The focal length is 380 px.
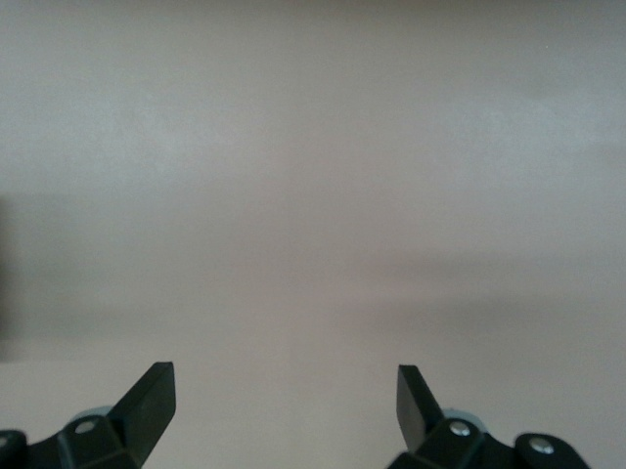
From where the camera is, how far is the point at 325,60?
524 millimetres

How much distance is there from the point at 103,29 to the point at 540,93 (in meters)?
0.617

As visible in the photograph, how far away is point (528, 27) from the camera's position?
0.526m

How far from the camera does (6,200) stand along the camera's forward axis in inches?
20.92

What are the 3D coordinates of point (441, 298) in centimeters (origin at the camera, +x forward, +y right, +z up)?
(56.8, 19.0, -9.4)

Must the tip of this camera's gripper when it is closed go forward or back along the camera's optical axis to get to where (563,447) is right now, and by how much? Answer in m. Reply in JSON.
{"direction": "back", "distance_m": 0.069}

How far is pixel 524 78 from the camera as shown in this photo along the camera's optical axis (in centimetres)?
53.4

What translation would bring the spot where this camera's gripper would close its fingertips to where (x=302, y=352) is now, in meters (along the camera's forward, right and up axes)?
(0.407, -0.008, -0.116)

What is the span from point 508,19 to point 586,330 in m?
0.479

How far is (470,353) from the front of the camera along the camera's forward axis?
580 mm

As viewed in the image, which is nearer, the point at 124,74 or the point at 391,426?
the point at 124,74

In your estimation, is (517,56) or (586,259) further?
(586,259)

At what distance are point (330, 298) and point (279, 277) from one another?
81 mm

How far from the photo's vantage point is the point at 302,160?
539 millimetres

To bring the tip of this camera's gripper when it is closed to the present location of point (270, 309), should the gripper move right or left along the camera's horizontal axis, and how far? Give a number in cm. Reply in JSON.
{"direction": "left", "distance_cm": 5.6}

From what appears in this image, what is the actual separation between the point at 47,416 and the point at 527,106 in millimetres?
847

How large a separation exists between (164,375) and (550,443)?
0.124m

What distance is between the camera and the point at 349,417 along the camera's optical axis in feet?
1.921

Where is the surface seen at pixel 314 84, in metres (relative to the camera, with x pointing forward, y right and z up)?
(0.527, -0.001, 0.212)

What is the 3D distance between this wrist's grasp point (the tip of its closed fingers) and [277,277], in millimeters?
395

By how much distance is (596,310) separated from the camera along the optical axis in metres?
0.578

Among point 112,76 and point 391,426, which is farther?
point 391,426

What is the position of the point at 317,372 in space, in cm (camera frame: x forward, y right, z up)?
(57.5, 0.3, -20.8)

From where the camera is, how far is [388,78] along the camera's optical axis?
20.83 inches

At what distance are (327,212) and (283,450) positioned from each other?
379 mm
